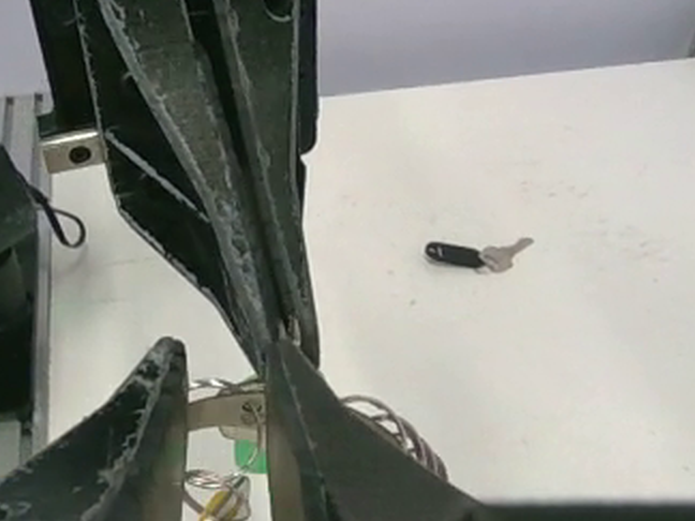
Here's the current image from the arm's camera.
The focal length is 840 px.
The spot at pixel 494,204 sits 73.2 centimeters from the camera.
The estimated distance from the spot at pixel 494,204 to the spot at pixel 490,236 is 4.1 centimeters.
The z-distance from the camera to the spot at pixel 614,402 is 58.7 centimeters.
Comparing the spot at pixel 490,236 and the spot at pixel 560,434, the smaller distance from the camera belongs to the spot at pixel 560,434.
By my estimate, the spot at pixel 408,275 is 66.3 centimeters from the camera.
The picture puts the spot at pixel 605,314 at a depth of 64.6 centimeters.
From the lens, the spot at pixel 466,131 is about 81.2 centimeters away.
